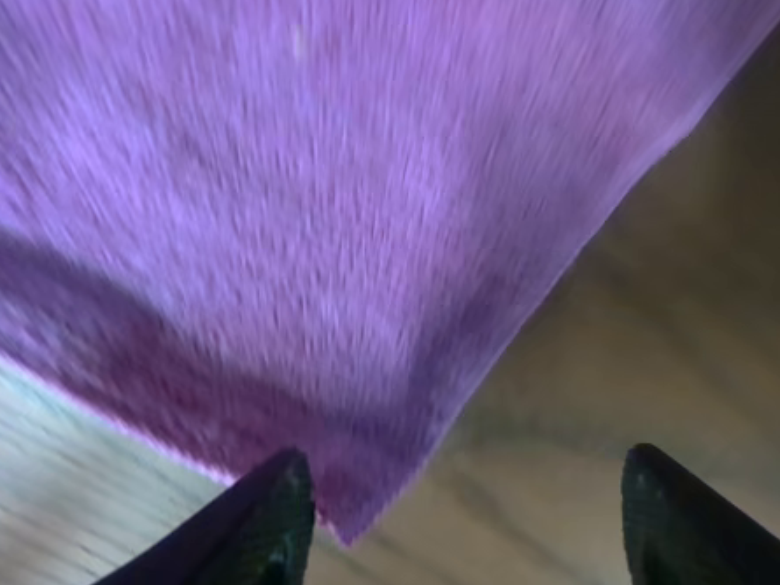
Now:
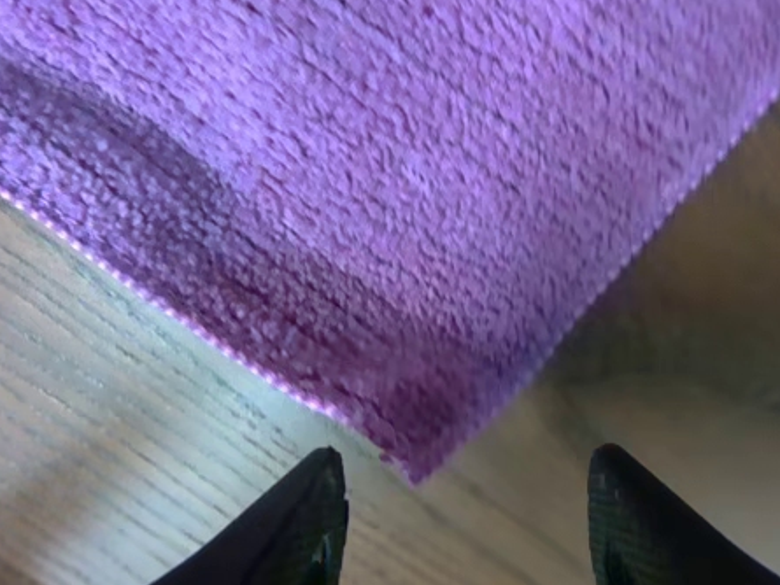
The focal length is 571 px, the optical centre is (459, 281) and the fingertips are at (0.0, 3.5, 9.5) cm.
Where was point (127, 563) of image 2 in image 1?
out of view
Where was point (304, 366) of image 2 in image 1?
[244, 462]
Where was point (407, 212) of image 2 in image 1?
[322, 341]
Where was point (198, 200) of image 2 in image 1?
[147, 338]
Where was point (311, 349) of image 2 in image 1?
[249, 448]
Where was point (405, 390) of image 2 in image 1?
[332, 474]
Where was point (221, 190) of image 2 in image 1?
[166, 330]
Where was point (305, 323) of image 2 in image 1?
[244, 428]
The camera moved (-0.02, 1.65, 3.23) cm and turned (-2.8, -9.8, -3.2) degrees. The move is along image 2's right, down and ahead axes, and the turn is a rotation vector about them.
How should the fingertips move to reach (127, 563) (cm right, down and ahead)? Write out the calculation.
Same point in image 1: out of view, so can't triangulate
Estimated depth ≈ 14.4 cm
Right of the camera ≈ -8.5 cm
Down from the camera ≈ 7.2 cm
From the fingertips = (right, down, depth) − fingertips = (-8.5, 7.2, 14.4) − (0.0, 3.5, 9.5) = (-8.5, 3.7, 4.9) cm
Would closing now pinch that exact spot? no
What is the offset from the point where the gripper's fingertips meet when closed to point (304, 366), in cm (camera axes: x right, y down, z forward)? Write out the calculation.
Same point in image 1: (244, 462)
Lens distortion: small
With the camera's turn undone = (244, 462) rotated by (2.8, 9.8, 3.2) degrees = (344, 415)
Shift in y = 415 − 366 = 49 px
Pixels from centre = 415 − 281 = 134 px
Depth = (focal length × move down − pixels from centre × move ahead) ÷ shift = (571 × 1.65 − 134 × 3.23) ÷ 49 = (942.15 − 432.82) ÷ 49 = 509.33 ÷ 49 = 10.4 cm
Right of the camera = (x − centre x) × depth ÷ focal length = (304 − 459) × 10.4 ÷ 571 = -2.8 cm
Down from the camera = (y − centre y) × depth ÷ focal length = (366 − 281) × 10.4 ÷ 571 = 1.5 cm
From the fingertips = (right, down, depth) − fingertips = (-2.8, 1.5, 10.4) − (0.0, 3.5, 9.5) = (-2.8, -2.0, 0.9) cm
Would closing now pinch that exact spot? no
